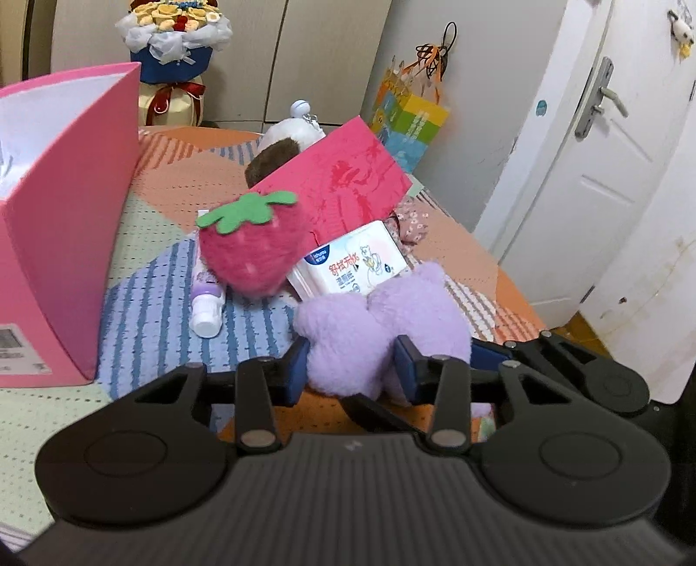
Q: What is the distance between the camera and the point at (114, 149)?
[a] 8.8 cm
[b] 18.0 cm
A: b
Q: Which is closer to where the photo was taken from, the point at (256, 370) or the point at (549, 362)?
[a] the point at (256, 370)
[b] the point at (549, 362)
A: a
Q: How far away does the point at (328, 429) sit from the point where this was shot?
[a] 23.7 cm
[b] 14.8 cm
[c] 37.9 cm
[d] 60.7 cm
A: b
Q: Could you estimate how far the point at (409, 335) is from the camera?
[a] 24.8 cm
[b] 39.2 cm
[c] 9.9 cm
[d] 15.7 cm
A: d
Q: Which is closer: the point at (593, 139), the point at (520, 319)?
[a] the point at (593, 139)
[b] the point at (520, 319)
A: b
